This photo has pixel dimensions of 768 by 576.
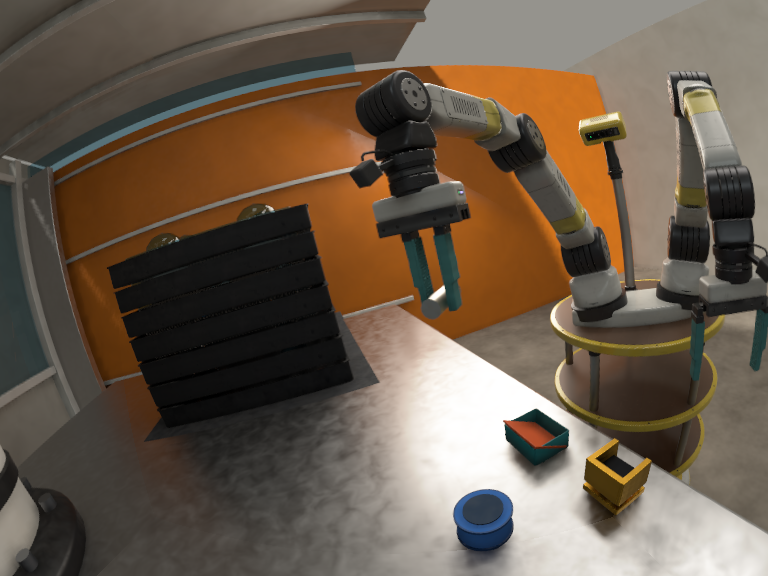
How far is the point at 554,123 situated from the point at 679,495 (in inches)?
163.63

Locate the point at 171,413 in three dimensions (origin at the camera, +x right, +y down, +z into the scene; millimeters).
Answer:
(-870, 514, 1134)

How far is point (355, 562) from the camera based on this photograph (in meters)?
0.48

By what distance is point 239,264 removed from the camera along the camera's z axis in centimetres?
114.4

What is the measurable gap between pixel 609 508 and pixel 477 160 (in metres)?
3.34

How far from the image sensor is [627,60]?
2.87 meters

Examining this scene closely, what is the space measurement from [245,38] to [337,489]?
3.00 m

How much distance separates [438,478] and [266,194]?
107.79 inches

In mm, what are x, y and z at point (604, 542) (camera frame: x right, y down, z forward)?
(365, 422, 363)

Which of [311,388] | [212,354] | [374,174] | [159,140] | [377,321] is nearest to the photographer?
[374,174]

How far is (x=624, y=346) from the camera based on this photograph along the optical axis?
0.65 meters

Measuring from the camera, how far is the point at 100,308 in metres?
2.51

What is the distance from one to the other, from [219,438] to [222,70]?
3.17 m

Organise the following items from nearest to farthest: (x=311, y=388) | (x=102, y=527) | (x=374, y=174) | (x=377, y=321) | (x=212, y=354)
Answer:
(x=374, y=174), (x=102, y=527), (x=212, y=354), (x=311, y=388), (x=377, y=321)

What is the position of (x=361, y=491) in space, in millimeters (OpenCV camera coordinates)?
(-51, 465, 678)

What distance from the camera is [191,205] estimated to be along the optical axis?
2649 mm

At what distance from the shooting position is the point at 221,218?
8.970ft

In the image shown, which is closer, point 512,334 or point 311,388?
point 311,388

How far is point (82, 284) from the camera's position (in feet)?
7.97

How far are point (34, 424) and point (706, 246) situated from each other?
433.0cm

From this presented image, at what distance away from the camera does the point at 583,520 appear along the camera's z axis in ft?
1.40

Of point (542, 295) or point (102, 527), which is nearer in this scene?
point (102, 527)

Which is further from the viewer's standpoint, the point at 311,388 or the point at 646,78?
the point at 646,78
